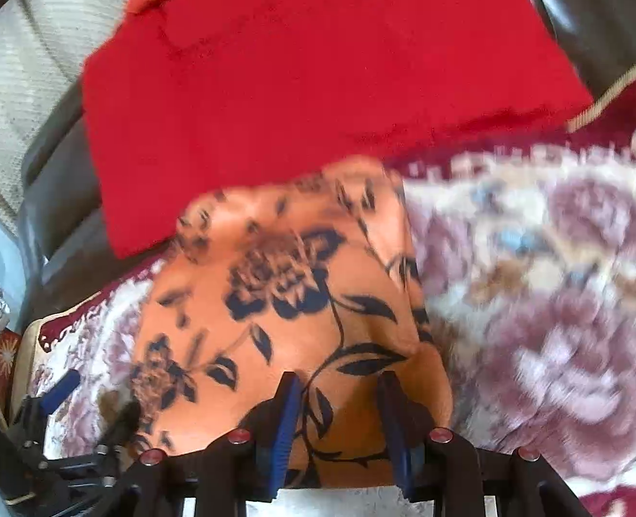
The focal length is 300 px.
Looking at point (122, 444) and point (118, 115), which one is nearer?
point (122, 444)

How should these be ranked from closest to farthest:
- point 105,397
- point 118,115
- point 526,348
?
1. point 526,348
2. point 105,397
3. point 118,115

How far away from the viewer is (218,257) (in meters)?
0.20

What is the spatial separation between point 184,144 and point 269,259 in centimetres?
33.7

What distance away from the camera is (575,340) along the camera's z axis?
0.12 meters

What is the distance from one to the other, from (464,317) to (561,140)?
26.6cm

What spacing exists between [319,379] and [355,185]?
0.13 meters

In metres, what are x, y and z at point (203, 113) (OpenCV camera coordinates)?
(-0.169, -0.217, 0.379)

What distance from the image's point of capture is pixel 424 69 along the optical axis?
29.8cm

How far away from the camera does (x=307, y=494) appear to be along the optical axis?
11.6cm

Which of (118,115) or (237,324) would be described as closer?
(237,324)

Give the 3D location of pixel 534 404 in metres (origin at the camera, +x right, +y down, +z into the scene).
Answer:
(0.111, 0.070, 0.108)

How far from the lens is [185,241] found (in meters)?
0.23

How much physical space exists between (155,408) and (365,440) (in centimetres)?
11.1

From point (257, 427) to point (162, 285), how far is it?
17.0 cm

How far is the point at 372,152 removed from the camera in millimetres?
341

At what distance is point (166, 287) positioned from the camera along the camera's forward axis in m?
0.21

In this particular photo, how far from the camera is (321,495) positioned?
0.11 meters

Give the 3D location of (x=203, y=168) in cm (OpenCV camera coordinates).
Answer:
(-16.7, -13.5, 40.1)

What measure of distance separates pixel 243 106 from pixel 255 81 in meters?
0.04

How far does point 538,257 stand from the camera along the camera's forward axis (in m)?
0.16

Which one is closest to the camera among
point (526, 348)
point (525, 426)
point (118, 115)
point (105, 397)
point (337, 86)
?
point (525, 426)

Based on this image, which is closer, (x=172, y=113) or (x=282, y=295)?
(x=282, y=295)
